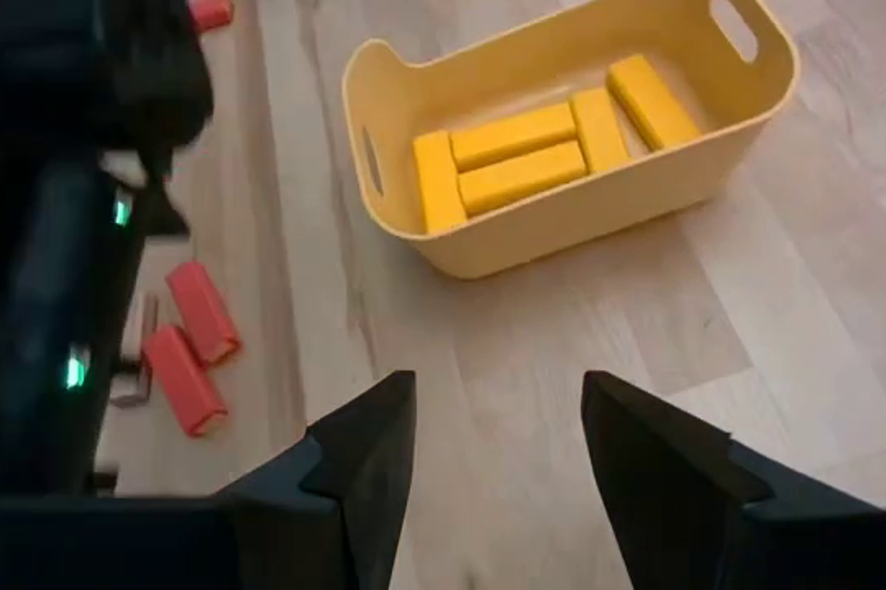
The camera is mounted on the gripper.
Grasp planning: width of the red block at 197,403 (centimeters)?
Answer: 2.6 centimeters
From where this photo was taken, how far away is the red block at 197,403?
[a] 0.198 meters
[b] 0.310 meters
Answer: [b]
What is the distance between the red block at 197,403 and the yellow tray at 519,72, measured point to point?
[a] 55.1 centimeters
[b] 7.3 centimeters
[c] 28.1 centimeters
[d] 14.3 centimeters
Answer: [c]
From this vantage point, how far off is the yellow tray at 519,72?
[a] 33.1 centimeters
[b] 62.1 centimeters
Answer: [a]
